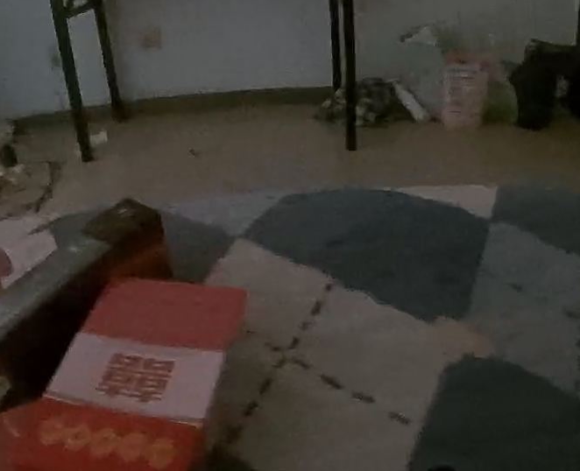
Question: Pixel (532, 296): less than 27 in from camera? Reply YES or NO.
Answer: YES

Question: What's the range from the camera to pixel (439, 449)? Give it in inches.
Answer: roughly 8.3 in

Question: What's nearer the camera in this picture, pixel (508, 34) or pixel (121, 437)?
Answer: pixel (121, 437)

